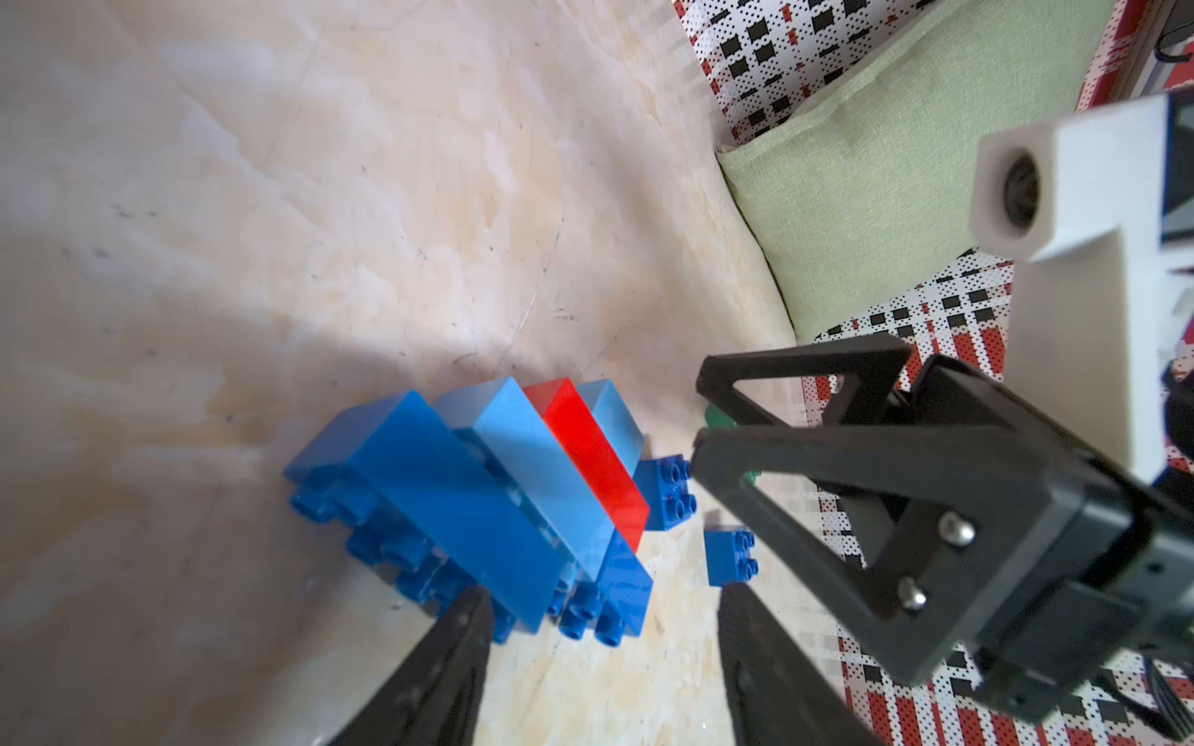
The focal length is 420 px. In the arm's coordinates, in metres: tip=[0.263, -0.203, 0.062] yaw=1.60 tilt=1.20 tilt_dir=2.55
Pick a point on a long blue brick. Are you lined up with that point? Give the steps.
Long blue brick: pixel (599, 392)
Where the gripper would land if lowered vertically: (530, 600)
Error right in the picture: about 0.029 m
Error up in the picture: about 0.061 m
Picture right, in the arm's axes = (cos(yaw), sin(yaw)) = (cos(1.60), sin(1.60)) = (-0.029, 1.000)
Picture up, in the arm's axes = (-sin(yaw), cos(yaw)) = (-1.000, -0.029)
Move = error right * picture right + error up * picture up = 0.029 * (-0.029, 1.000) + 0.061 * (-1.000, -0.029) = (-0.062, 0.027) m
Target = tip + move = (0.263, -0.203) + (-0.062, 0.027) = (0.201, -0.176) m
Distance to move = sqrt((-0.062)^2 + 0.027^2) = 0.068 m
Lined up (within 0.02 m)? 0.068 >= 0.02, so no
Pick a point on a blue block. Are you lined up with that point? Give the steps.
Blue block: pixel (491, 415)
Where the gripper would land if lowered vertically: (530, 600)
Error right in the picture: about -0.020 m
Error up in the picture: about 0.042 m
Picture right, in the arm's axes = (cos(yaw), sin(yaw)) = (cos(1.60), sin(1.60)) = (-0.029, 1.000)
Picture up, in the arm's axes = (-sin(yaw), cos(yaw)) = (-1.000, -0.029)
Move = error right * picture right + error up * picture up = -0.020 * (-0.029, 1.000) + 0.042 * (-1.000, -0.029) = (-0.041, -0.021) m
Target = tip + move = (0.263, -0.203) + (-0.041, -0.021) = (0.222, -0.224) m
Distance to move = sqrt((-0.041)^2 + (-0.021)^2) = 0.046 m
Lined up (within 0.02 m)? 0.046 >= 0.02, so no
